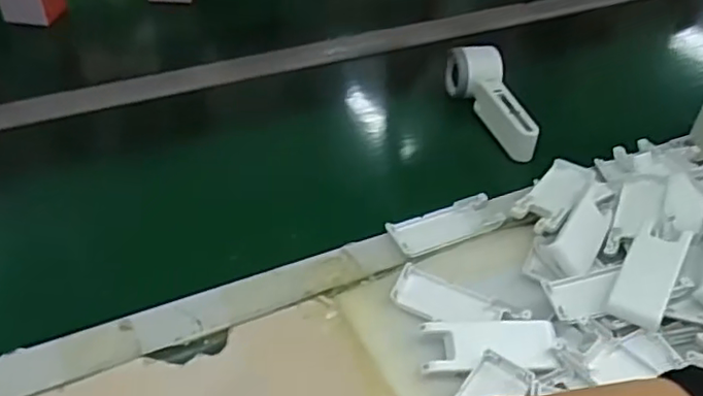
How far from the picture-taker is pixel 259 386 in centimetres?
45.8

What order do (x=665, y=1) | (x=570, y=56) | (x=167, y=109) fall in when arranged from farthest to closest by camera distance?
(x=570, y=56) → (x=665, y=1) → (x=167, y=109)

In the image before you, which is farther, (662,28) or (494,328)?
(662,28)

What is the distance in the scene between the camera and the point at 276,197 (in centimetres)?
117.8

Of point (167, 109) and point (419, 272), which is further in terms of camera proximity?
point (167, 109)

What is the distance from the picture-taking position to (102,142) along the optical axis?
1.022m

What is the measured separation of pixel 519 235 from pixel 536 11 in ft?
1.407

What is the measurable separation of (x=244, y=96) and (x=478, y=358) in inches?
29.62

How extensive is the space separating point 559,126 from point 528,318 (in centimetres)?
126.2

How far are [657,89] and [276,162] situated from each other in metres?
0.920

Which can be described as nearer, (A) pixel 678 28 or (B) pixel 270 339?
(B) pixel 270 339

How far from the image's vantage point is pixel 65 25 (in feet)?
2.837

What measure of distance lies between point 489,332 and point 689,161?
0.308m

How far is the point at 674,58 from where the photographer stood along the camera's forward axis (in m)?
1.419

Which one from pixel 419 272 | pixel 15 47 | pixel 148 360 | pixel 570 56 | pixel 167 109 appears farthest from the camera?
pixel 570 56

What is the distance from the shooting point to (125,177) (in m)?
1.069

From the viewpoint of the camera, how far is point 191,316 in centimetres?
49.8

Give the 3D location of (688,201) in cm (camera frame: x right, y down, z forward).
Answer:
(29.0, 0.3, 54.9)

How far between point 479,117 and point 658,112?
1.004 meters

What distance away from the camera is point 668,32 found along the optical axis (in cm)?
141.0

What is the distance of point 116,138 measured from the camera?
1033 mm

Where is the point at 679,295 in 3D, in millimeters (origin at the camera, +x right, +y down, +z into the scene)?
(246, 73, 478)

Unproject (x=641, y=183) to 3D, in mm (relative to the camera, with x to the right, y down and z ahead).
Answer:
(263, -14, 578)
